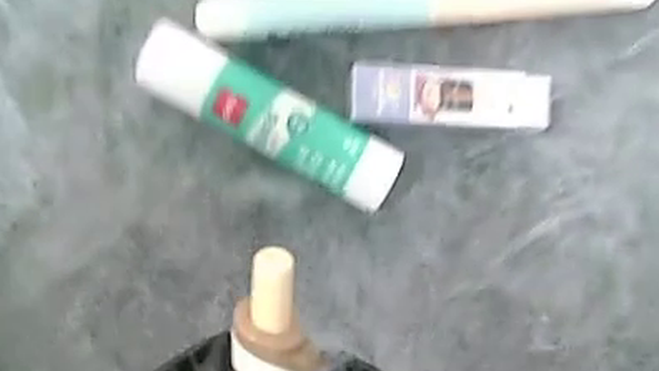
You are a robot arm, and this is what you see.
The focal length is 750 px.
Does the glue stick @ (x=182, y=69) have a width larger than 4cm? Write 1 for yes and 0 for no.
0
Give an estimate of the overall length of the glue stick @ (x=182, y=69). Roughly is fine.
approx. 8cm
